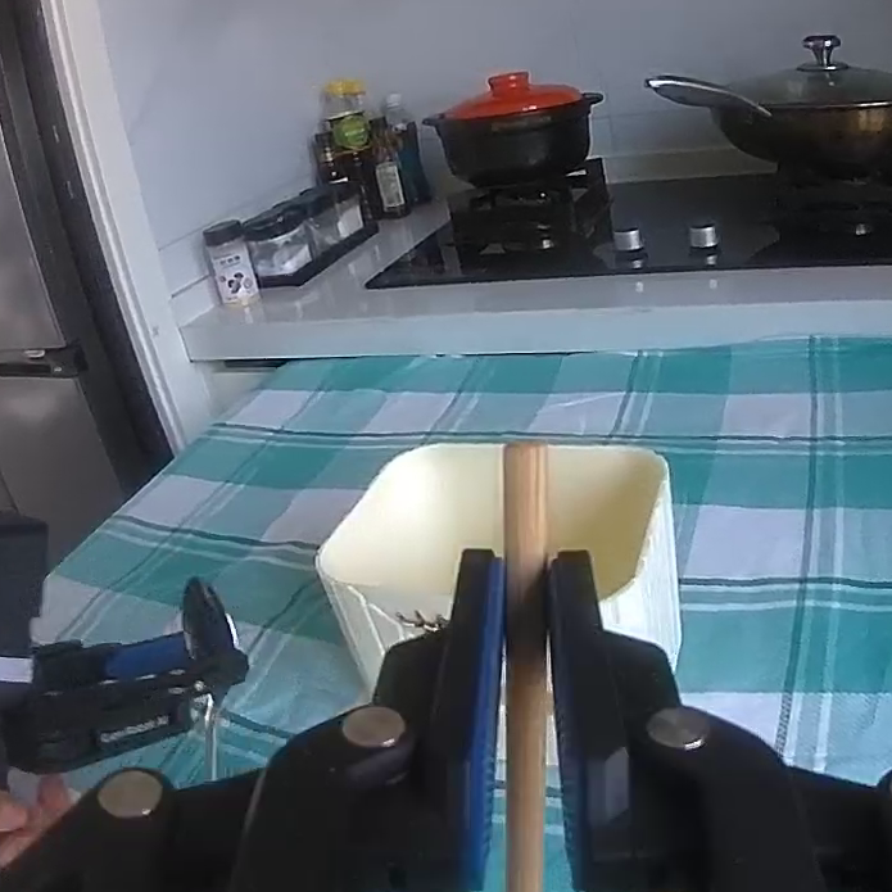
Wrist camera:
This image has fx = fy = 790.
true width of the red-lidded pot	8 inches
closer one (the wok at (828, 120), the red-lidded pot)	the wok
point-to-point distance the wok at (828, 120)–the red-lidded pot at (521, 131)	16 inches
